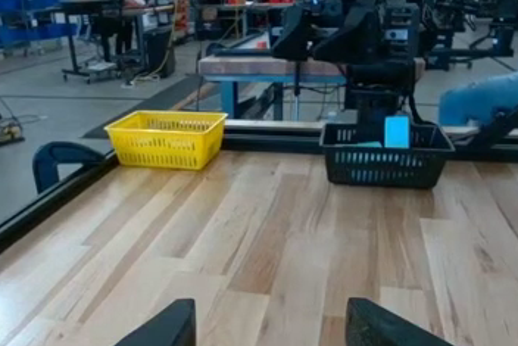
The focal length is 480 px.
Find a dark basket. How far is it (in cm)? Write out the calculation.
Pixel: (359, 167)
Edge pixels: (325, 156), (446, 156)
Size in pixels = 446 - 325 = 121 px
Real size: about 13.7 cm
Depth = focal length * real size / size in pixels = 480 * 13.7 / 121 = 54.3 cm
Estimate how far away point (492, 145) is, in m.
0.662
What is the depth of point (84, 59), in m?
5.429
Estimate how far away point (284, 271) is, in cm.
42.2
